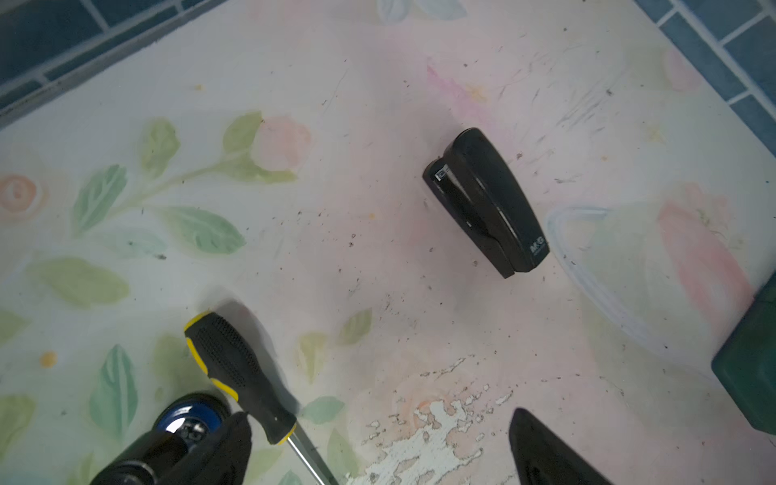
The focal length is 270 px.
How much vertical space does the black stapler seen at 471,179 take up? 4.5 centimeters
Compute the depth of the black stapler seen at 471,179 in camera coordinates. 17.9 centimeters
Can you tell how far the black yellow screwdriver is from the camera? 15.2 centimeters
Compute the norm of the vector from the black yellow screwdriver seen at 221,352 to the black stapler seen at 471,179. 18.0 centimeters
